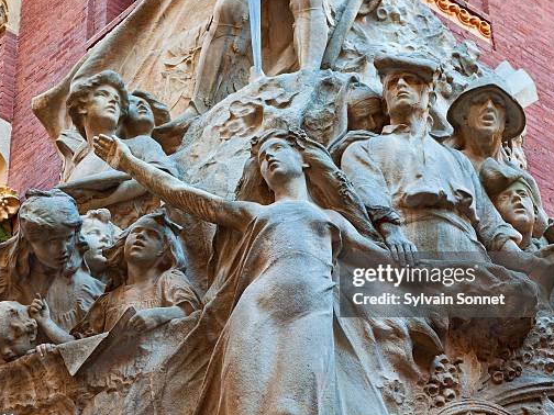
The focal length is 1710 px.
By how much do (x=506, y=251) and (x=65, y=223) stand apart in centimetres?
260

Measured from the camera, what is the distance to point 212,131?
11.1 m

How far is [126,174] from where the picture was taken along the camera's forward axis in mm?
10791

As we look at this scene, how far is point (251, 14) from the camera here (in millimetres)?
12205

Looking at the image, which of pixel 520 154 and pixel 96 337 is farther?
pixel 520 154

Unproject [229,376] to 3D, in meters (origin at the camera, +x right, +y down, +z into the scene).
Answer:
(-0.24, 0.84, 8.54)

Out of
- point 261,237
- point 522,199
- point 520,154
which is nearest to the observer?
point 261,237

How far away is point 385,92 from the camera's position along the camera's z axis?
424 inches

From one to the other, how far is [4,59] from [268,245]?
29.4 feet

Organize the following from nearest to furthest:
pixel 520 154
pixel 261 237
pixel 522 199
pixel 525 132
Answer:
pixel 261 237 → pixel 522 199 → pixel 520 154 → pixel 525 132

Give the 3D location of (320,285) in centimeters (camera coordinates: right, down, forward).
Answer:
(22, 40, 880)

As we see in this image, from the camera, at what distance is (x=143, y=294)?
32.0 feet

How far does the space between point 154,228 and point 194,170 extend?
1.00m

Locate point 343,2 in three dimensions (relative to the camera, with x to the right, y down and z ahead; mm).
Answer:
(487, -1500, 12501)

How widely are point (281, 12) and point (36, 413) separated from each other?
419 cm

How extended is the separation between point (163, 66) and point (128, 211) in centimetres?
215

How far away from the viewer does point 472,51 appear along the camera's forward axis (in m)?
13.0

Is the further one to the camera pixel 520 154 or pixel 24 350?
pixel 520 154

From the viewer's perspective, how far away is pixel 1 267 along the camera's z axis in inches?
402

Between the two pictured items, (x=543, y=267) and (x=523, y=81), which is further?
(x=523, y=81)

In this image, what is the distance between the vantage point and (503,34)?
1609cm

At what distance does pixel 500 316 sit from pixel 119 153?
2499 millimetres

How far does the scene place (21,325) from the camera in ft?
31.7
